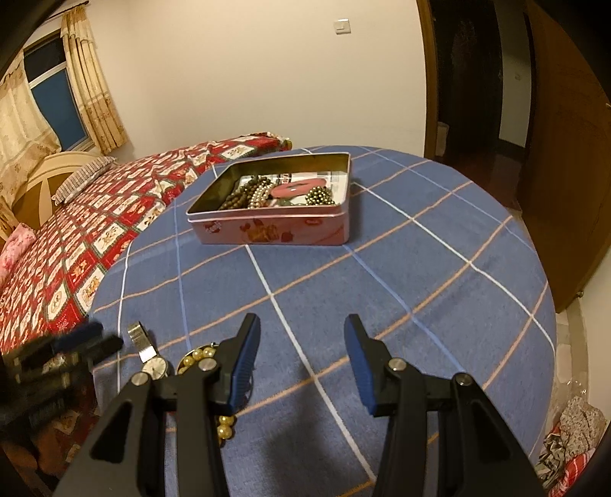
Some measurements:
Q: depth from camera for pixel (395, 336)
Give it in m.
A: 0.163 metres
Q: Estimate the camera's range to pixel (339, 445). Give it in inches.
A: 4.4 inches
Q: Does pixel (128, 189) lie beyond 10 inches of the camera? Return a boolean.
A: true
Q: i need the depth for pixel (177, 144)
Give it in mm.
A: 1902 millimetres
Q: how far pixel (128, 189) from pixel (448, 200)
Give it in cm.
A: 89.0 centimetres
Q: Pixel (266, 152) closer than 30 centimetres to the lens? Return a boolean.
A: false
